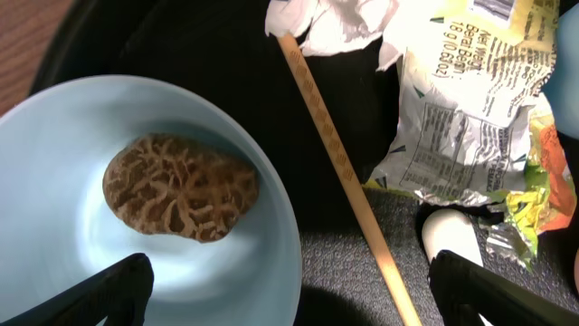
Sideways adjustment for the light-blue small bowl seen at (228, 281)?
Left by 3.0 cm.

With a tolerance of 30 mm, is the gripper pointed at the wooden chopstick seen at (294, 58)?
No.

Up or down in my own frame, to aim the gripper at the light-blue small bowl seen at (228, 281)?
Down.

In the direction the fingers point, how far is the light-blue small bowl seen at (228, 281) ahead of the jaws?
3.1 cm.

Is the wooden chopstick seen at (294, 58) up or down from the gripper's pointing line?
Up.

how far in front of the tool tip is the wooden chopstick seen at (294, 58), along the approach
7.2 cm.

